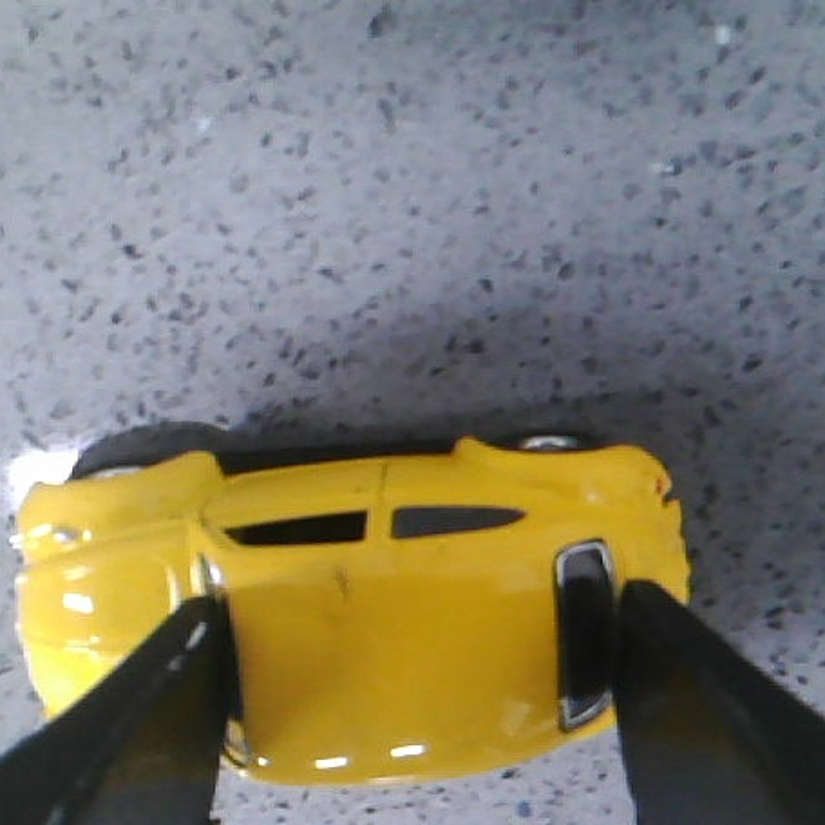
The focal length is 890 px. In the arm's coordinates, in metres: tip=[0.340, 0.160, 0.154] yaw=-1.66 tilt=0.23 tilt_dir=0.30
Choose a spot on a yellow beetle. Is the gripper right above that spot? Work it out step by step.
Yellow beetle: pixel (418, 601)
Going straight down, the gripper lands at: (438, 657)
Gap right in the picture: about -0.002 m
Gap up in the picture: about 0.009 m
Picture right, in the arm's axes = (cos(yaw), sin(yaw)) = (cos(-1.66), sin(-1.66)) = (-0.089, -0.996)
Picture up, in the arm's axes = (-sin(yaw), cos(yaw)) = (0.996, -0.089)
Move = gap right * picture right + gap up * picture up = -0.002 * (-0.089, -0.996) + 0.009 * (0.996, -0.089) = (0.009, 0.001) m
Goal = tip + move = (0.340, 0.160) + (0.009, 0.001) = (0.349, 0.161) m
Length of the move = sqrt(0.009^2 + 0.001^2) = 0.009 m
Lined up (within 0.02 m)? 0.009 < 0.02, so yes
